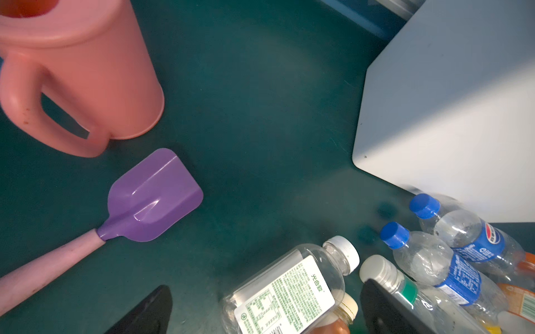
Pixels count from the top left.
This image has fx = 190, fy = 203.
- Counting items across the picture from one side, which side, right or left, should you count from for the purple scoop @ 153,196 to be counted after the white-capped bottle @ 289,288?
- Right
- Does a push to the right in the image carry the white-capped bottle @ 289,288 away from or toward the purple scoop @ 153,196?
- Away from
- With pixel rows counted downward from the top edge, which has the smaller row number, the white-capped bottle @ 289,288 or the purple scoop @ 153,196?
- The purple scoop
